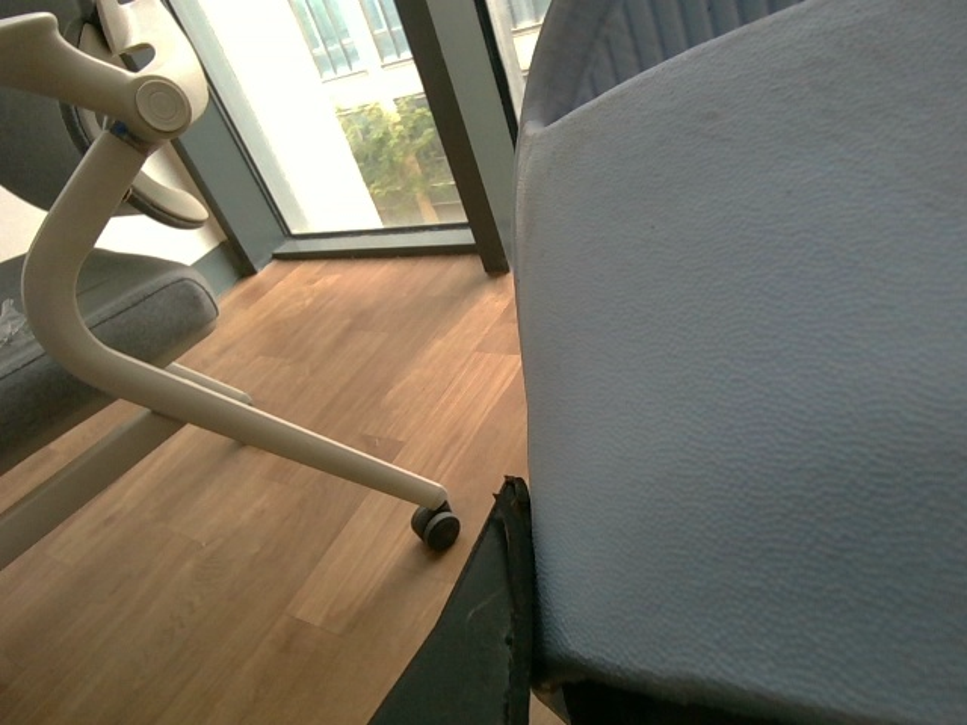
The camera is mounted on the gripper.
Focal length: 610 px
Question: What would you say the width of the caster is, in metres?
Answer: about 0.049 m

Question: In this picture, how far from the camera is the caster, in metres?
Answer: about 0.732 m

